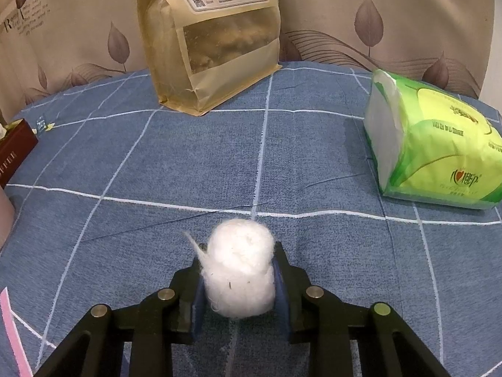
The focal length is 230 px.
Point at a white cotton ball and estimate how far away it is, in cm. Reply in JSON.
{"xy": [237, 270], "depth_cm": 9.1}
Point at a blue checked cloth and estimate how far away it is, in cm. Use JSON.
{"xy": [106, 195], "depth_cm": 16.5}
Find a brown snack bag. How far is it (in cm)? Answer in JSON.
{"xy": [209, 14], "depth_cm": 16.8}
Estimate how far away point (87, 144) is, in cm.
21.9
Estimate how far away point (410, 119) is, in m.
0.101
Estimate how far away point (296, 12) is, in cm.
25.8
